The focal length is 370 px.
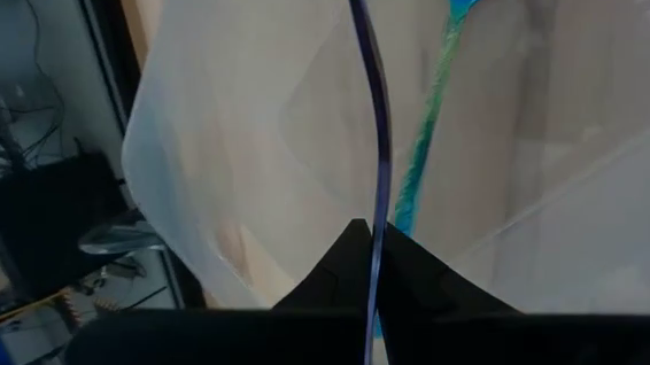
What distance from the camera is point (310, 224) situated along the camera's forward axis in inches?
8.75

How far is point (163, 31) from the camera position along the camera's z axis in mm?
232

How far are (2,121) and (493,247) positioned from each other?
2.66 m

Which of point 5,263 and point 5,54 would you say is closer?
point 5,263

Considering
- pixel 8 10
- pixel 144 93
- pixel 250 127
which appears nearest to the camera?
pixel 250 127

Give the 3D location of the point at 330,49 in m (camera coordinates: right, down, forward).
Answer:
(0.003, -0.062, 0.173)

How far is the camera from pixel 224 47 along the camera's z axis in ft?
0.69

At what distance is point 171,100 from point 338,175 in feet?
0.43

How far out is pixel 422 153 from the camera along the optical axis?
16.7 centimetres

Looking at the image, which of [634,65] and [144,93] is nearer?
[634,65]

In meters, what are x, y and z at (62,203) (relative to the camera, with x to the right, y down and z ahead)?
(-1.260, 0.102, 1.836)

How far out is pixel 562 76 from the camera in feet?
0.41

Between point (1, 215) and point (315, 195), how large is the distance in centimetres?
205.2

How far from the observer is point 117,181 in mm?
1987

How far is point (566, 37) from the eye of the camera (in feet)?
0.40

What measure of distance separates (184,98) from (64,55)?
81.44 inches

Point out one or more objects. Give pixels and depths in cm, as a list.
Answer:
- teal spoon [424, 139]: 16.3 cm
- tub [226, 139]: 23.6 cm

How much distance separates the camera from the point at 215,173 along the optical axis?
255 mm
